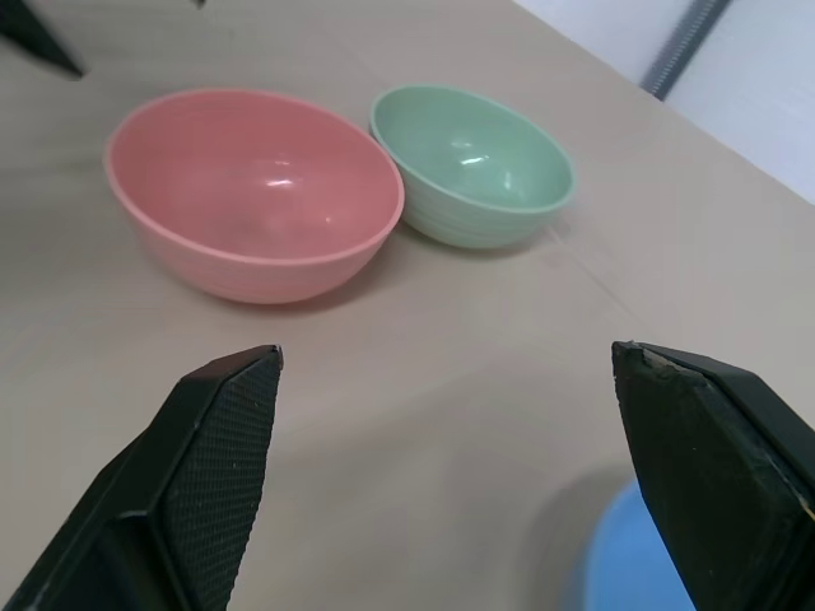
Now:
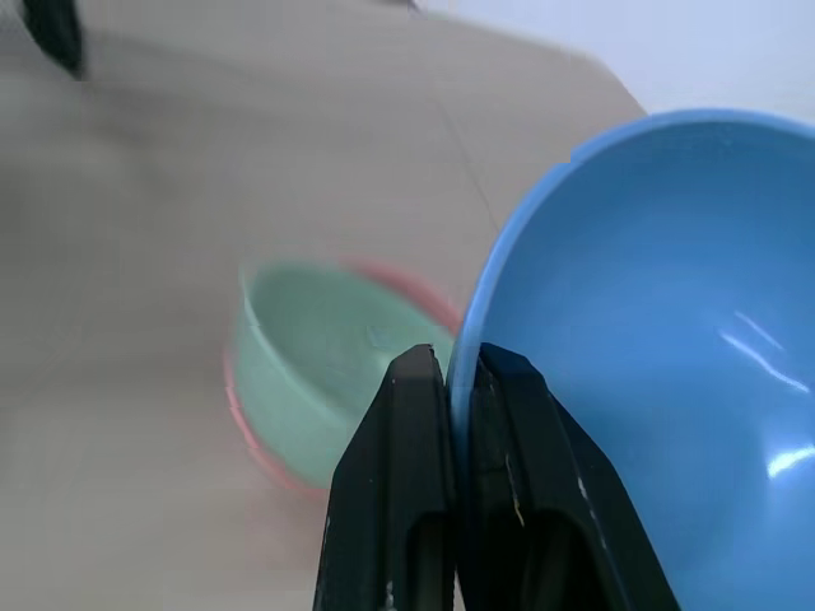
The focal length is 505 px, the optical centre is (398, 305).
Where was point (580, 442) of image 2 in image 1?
on the gripper
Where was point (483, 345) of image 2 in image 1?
on the gripper
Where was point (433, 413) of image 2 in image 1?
on the gripper
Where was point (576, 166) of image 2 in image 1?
moved
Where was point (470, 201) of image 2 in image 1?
[355, 73]
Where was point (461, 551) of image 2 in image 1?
on the gripper
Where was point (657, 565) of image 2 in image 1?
on the gripper
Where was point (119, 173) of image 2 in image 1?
out of view
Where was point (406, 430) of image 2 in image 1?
on the gripper
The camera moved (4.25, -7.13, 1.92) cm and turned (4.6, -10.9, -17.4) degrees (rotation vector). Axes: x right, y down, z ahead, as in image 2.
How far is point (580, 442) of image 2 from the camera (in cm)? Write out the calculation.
Match in image 1: it moves with the camera, so can't triangulate
Depth by eye ≈ 6.6 cm
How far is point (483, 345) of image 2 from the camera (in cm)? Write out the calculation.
Match in image 1: it moves with the camera, so can't triangulate
Depth by eye ≈ 8.0 cm
